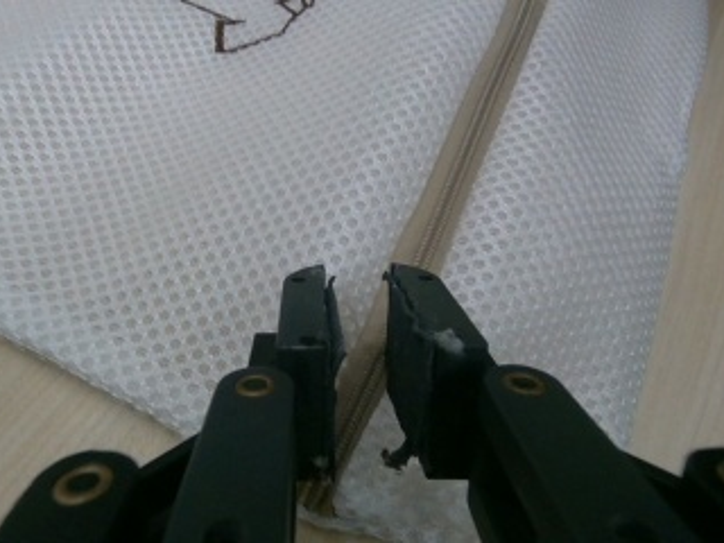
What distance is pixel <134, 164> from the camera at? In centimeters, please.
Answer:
Looks like 14.1 cm.
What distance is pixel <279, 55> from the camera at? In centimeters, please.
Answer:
Looks like 16.7 cm.
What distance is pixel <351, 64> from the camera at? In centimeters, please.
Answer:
Looks like 16.5 cm.
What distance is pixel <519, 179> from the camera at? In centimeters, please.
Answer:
Looks like 13.7 cm.
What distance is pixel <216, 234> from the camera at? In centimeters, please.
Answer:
Looks like 12.4 cm.
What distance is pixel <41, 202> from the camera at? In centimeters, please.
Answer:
Looks like 12.5 cm.
